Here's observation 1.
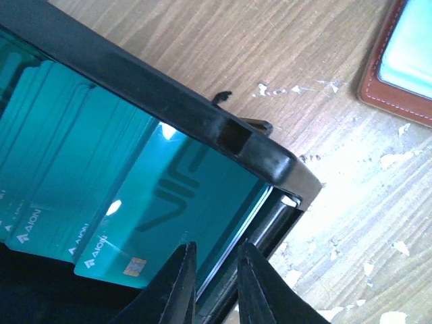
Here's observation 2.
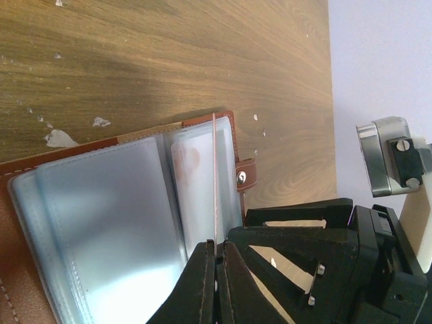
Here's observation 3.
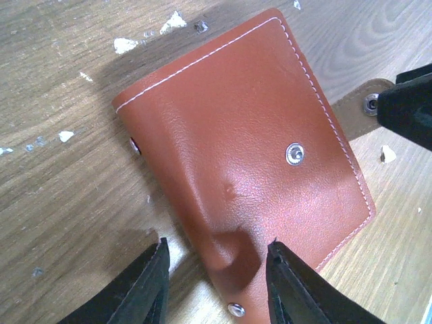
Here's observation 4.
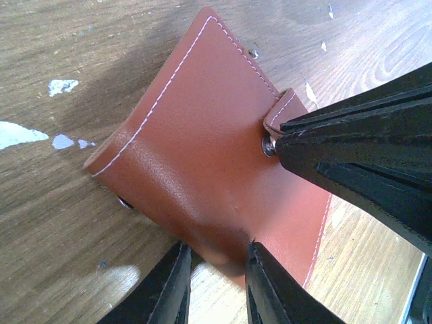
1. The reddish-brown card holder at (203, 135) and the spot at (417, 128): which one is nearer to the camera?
The spot at (417, 128).
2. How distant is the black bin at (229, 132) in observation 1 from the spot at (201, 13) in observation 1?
9.4 centimeters.
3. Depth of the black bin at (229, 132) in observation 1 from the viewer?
6.5 centimeters.
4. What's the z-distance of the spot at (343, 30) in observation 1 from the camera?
13.7 centimeters.
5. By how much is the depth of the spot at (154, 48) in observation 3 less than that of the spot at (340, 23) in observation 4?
7.7 centimeters.
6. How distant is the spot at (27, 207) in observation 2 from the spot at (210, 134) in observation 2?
10.4 centimeters.
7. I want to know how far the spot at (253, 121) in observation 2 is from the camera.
23.9 centimeters.
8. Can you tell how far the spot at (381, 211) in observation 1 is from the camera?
16.0 centimeters.
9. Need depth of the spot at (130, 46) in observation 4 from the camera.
8.8 centimeters.
